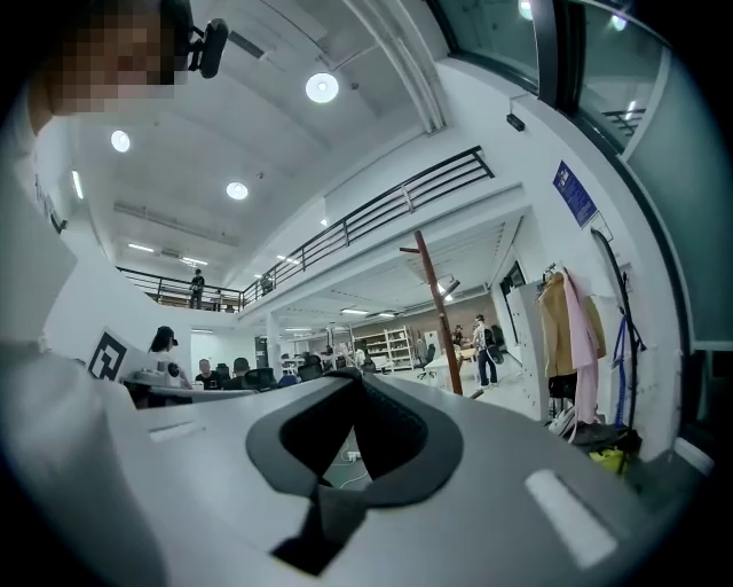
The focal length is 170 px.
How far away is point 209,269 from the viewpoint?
22.191 ft

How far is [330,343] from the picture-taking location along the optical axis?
294.7 centimetres

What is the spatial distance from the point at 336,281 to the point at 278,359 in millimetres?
2665

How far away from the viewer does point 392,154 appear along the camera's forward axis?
10.120 feet

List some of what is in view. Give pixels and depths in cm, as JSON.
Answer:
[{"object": "coat rack pole", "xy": [440, 308], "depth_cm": 61.1}]

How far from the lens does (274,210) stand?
4824 mm

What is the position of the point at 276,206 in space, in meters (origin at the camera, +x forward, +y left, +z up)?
(4.757, 2.726, 2.591)

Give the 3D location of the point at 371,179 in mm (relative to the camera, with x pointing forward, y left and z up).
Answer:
(3254, -156, 2311)

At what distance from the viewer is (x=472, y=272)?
4.42 metres

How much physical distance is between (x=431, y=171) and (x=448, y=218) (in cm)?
109.9

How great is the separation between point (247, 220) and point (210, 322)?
3.77 metres

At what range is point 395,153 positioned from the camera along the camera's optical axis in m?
3.04

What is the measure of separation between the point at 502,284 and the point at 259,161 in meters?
8.27

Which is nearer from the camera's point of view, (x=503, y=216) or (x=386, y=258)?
(x=503, y=216)

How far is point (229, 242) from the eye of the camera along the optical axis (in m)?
5.66

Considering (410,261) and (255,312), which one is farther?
(255,312)

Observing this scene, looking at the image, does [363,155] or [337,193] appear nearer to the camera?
[363,155]

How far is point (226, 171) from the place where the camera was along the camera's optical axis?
10.838 feet
